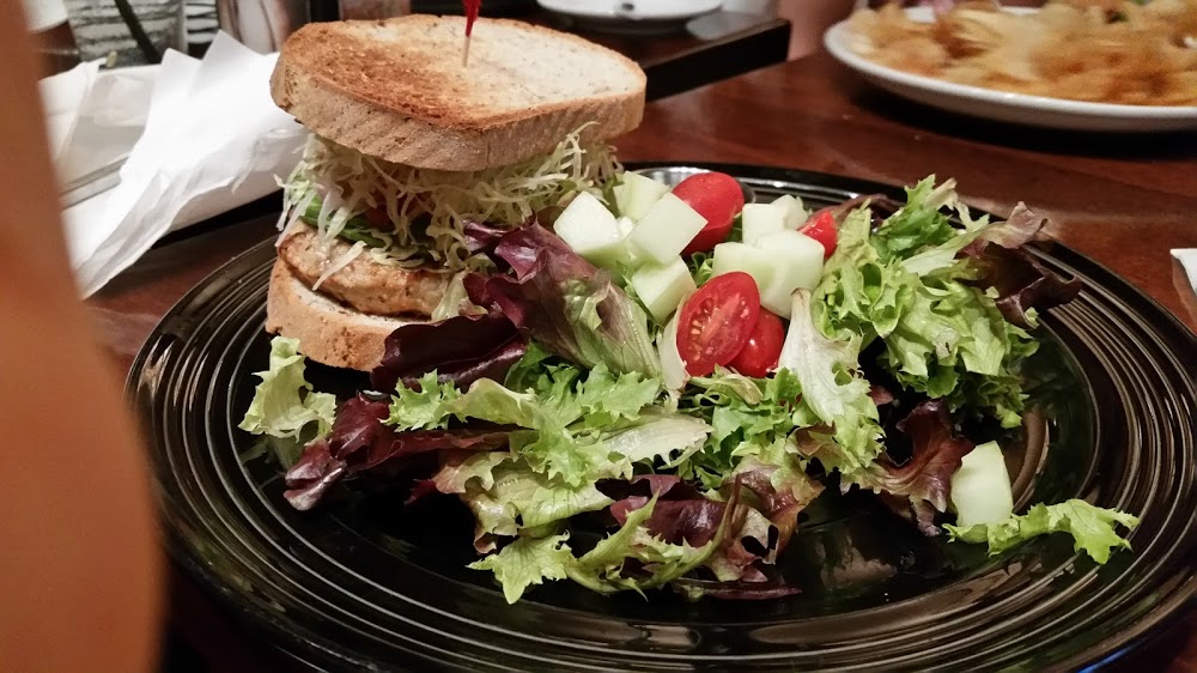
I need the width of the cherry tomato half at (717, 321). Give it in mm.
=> 20 mm.
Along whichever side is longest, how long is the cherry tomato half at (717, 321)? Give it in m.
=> 0.032 m.
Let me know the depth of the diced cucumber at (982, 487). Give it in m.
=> 0.336 m.
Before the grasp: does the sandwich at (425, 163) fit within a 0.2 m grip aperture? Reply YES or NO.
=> YES.
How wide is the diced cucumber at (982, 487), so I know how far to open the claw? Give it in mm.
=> 16 mm.
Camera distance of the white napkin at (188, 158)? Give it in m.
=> 0.482 m.
